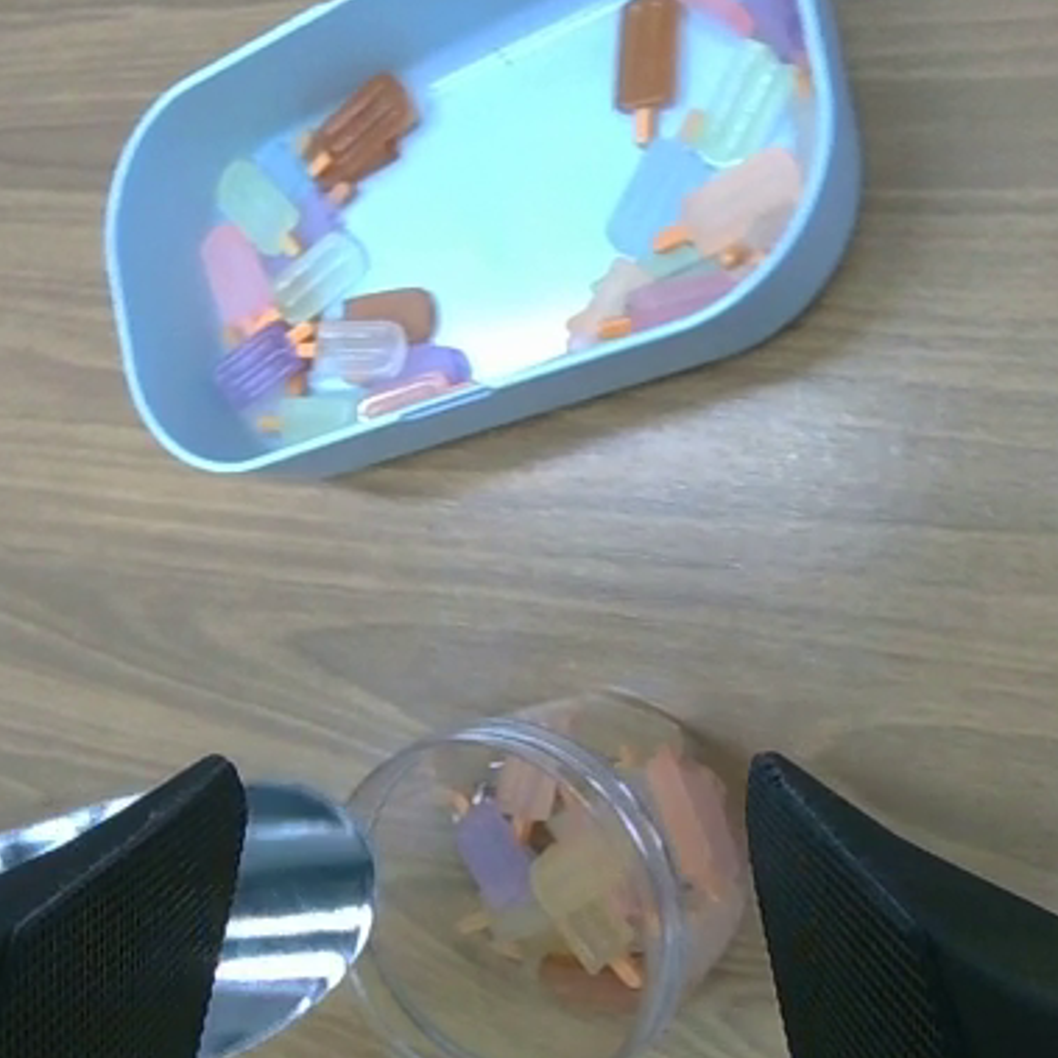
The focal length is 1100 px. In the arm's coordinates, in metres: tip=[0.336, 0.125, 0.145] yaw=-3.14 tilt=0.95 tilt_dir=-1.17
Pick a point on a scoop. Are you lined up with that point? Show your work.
Scoop: pixel (305, 900)
Spot straight below the gripper: (764, 703)
Offset right in the image: about -0.041 m
Offset up in the image: about -0.024 m
Image right, in the arm's axes = (cos(yaw), sin(yaw)) = (cos(-3.14), sin(-3.14)) = (-1.000, -0.002)
Image up, in the arm's axes = (-sin(yaw), cos(yaw)) = (0.002, -1.000)
Move = offset right * image right + offset up * image up = -0.041 * (-1.000, -0.002) + (-0.024) * (0.002, -1.000) = (0.041, 0.024) m
Goal = tip + move = (0.336, 0.125) + (0.041, 0.024) = (0.377, 0.149) m
Length of the move = sqrt(0.041^2 + 0.024^2) = 0.048 m
Lined up (within 0.02 m)? 0.048 >= 0.02, so no
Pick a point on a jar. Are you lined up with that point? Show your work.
Jar: pixel (559, 838)
Spot straight below the gripper: (764, 703)
Offset right in the image: about -0.050 m
Offset up in the image: about -0.035 m
Image right, in the arm's axes = (cos(yaw), sin(yaw)) = (cos(-3.14), sin(-3.14)) = (-1.000, -0.002)
Image up, in the arm's axes = (-sin(yaw), cos(yaw)) = (0.002, -1.000)
Move = offset right * image right + offset up * image up = -0.050 * (-1.000, -0.002) + (-0.035) * (0.002, -1.000) = (0.050, 0.035) m
Goal = tip + move = (0.336, 0.125) + (0.050, 0.035) = (0.386, 0.160) m
Length of the move = sqrt(0.050^2 + 0.035^2) = 0.061 m
Lined up (within 0.02 m)? 0.061 >= 0.02, so no
